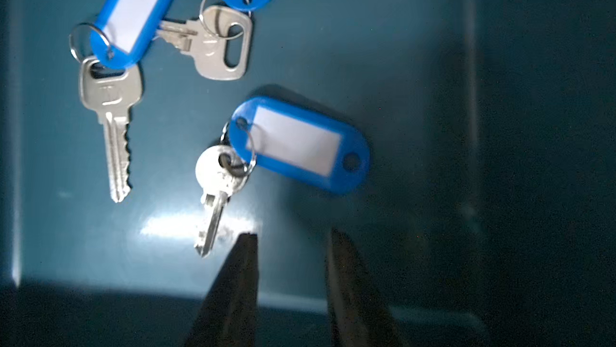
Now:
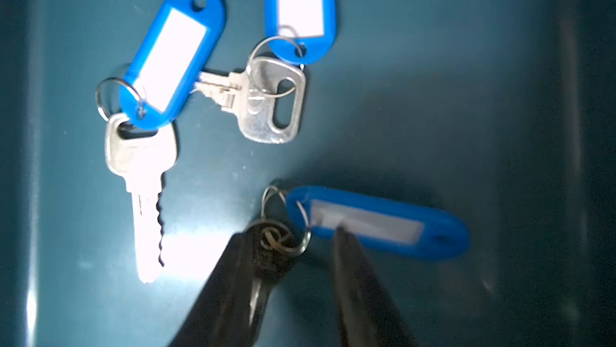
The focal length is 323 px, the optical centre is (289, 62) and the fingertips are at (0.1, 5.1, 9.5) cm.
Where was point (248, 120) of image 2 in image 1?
[204, 61]
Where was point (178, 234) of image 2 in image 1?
[145, 162]
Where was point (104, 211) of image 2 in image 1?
[80, 148]
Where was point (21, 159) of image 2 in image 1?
[5, 99]
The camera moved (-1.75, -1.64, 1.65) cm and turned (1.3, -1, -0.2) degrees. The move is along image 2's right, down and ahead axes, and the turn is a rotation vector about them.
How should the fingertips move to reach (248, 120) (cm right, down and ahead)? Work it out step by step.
Match in image 1: (204, 61)
Lens distortion: small, but non-square pixels can throw off triangulation
Depth ≈ 11.1 cm
Right of the camera = (x - centre x) × depth / focal length = (248 - 289) × 11.1 / 323 = -1.4 cm
Down from the camera = (y - centre y) × depth / focal length = (120 - 62) × 11.1 / 323 = 2.0 cm
From the fingertips = (right, down, depth) - fingertips = (-1.4, 2.0, 11.1) - (0.1, 5.1, 9.5) = (-1.5, -3.1, 1.6) cm
Is that point where the fingertips would close? no
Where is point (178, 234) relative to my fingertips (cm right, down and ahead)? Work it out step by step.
Match in image 1: (145, 162)
Lens distortion: small
With the camera's turn undone = (145, 162) rotated by (-1.3, 1, 0.2) degrees = (150, 169)
Shift in y = 169 - 234 = -65 px
Pixels from centre = 169 - 62 = 107 px
Depth = (focal length × move down - pixels from centre × move ahead) / shift = (323 × (-1.64) - 107 × 1.65) / (-65) = (-529.72 - 176.55) / (-65) = -706.27 / (-65) = 10.9 cm
Right of the camera ≈ -3.8 cm
Down from the camera ≈ 5.4 cm
From the fingertips = (right, down, depth) - fingertips = (-3.8, 5.4, 10.9) - (0.1, 5.1, 9.5) = (-3.9, 0.3, 1.4) cm
Is that point where the fingertips would close? maybe
